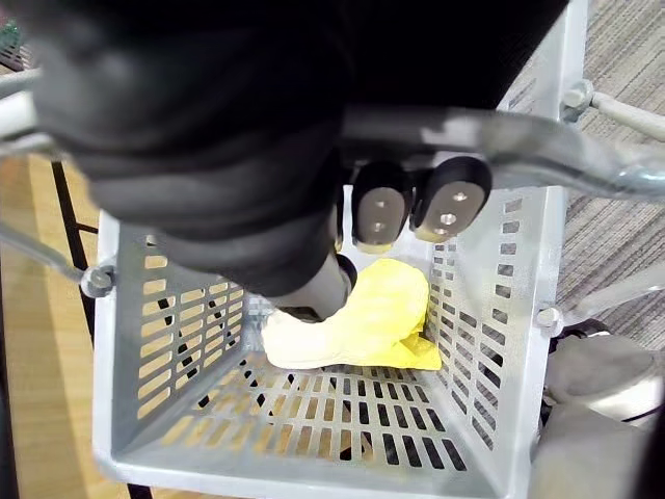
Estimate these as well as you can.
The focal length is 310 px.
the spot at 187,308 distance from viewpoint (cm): 28.6
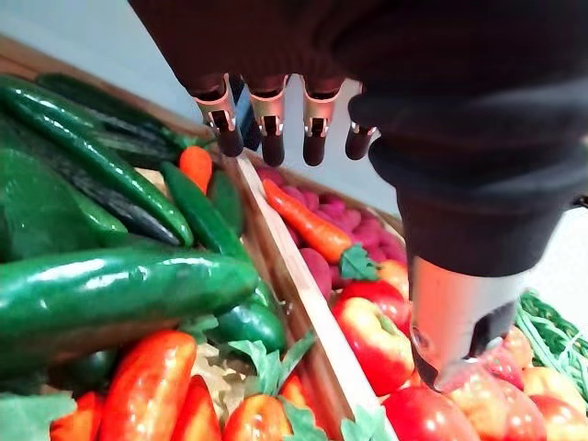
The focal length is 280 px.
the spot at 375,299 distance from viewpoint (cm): 26.9
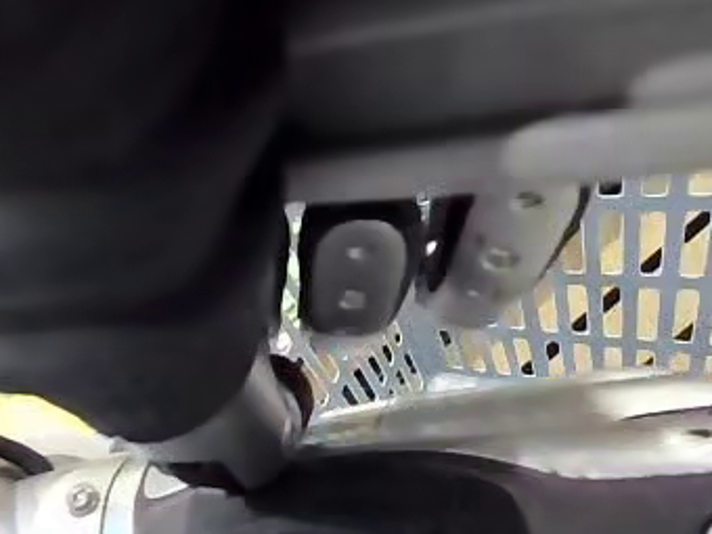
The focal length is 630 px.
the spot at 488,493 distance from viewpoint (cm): 11.0
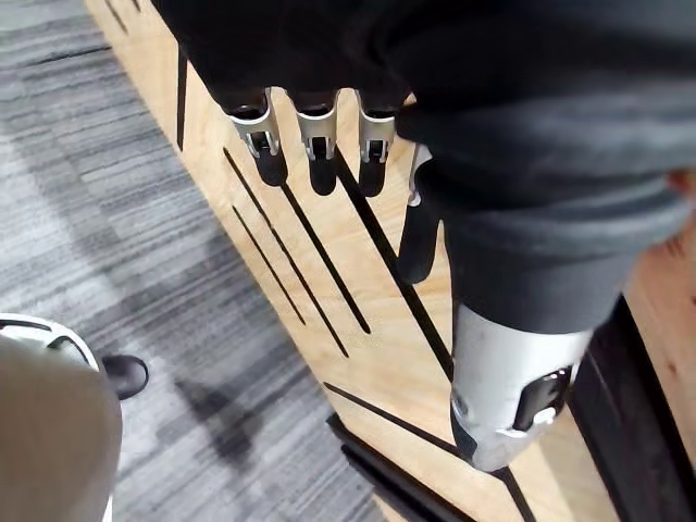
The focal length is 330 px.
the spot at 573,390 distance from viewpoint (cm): 20.0
